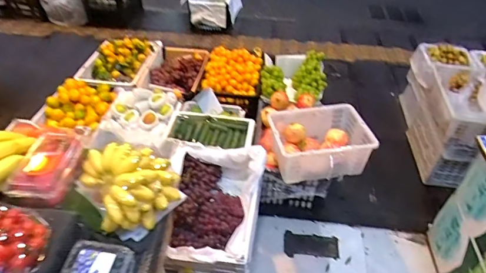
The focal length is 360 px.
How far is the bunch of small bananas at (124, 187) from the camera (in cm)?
74.5
